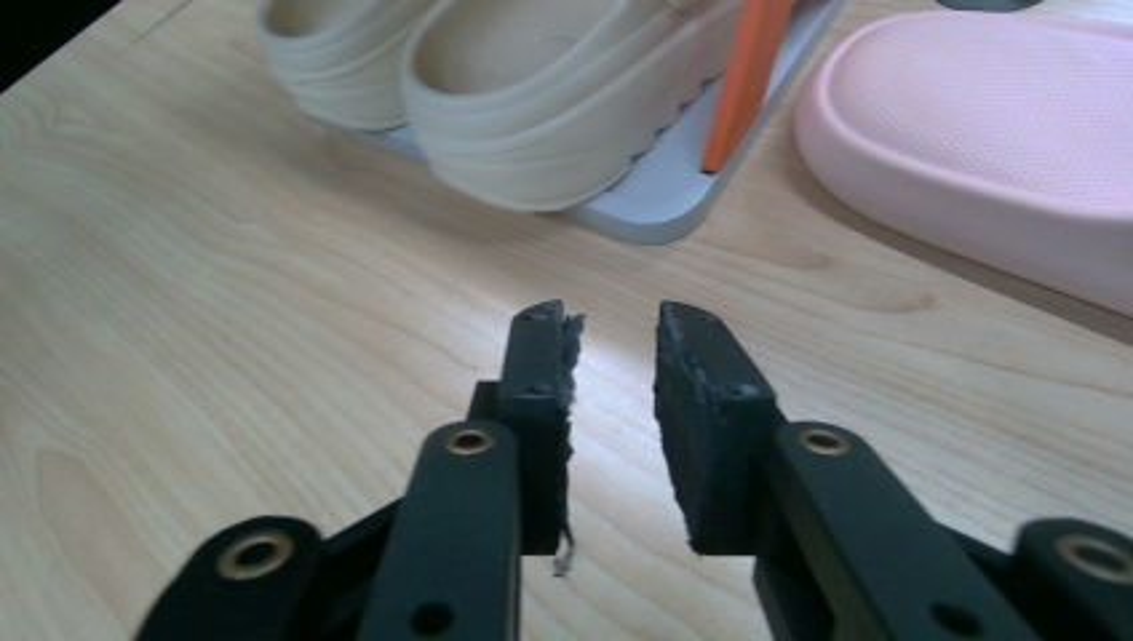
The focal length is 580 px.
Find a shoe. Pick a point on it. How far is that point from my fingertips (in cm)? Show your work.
Where the fingertips would meet: pixel (611, 353), depth ≈ 11.2 cm
Shoe: pixel (549, 84), depth ≈ 18.4 cm
Forward = object depth − fingertip depth = 18.4 − 11.2 = 7.2 cm
Right of the fingertips ≈ -1.4 cm
Down from the fingertips ≈ -8.1 cm
Distance = √(forward² + right² + down²) = √(7.2² + (-1.4)² + (-8.1)²) = 10.9 cm
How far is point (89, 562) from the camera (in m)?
0.211
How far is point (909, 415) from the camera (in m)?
0.169
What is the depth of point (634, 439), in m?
0.185
